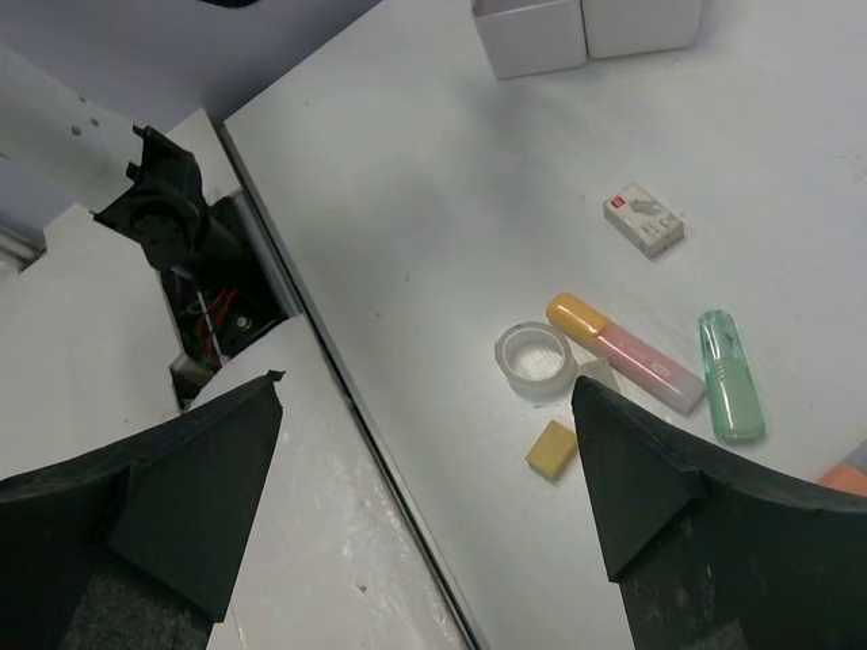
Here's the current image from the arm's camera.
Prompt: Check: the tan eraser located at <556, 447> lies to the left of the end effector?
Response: No

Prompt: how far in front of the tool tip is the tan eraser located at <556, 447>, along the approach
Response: Close to 77 millimetres.

